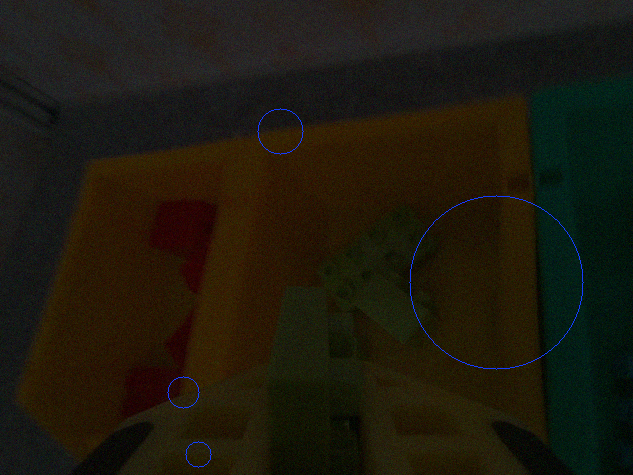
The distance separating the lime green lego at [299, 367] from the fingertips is 4 centimeters.
